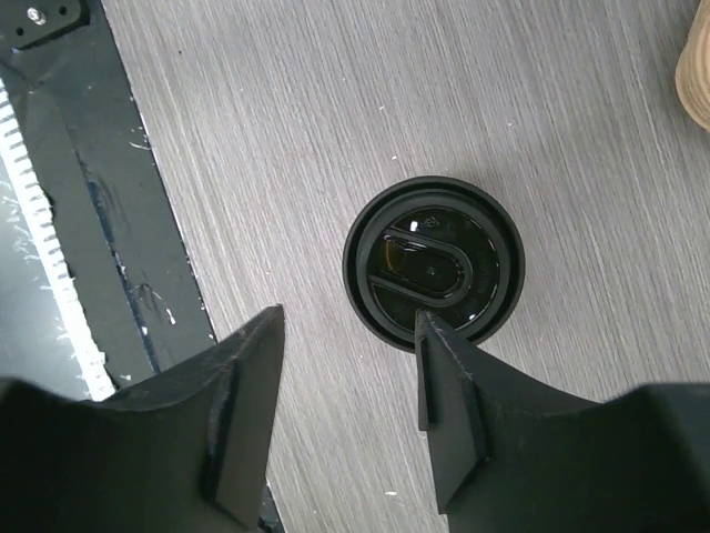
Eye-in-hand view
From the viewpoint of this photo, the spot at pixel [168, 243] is 336 mm away.
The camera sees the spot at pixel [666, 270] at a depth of 279 mm.
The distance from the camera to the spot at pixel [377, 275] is 207 mm.
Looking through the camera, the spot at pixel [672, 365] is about 286 mm away.
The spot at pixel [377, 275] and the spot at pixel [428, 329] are 88 mm apart.
